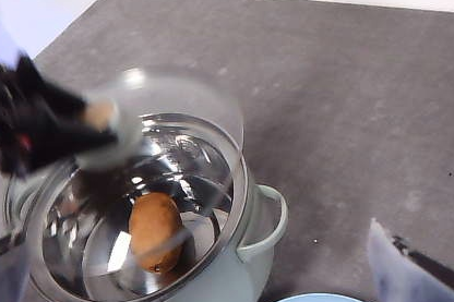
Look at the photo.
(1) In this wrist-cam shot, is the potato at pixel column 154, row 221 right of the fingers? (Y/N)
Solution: N
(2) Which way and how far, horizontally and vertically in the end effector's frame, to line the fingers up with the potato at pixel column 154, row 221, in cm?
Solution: 4.8 left, then 17.7 down
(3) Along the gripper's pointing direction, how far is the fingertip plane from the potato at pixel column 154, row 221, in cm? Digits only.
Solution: 32.2
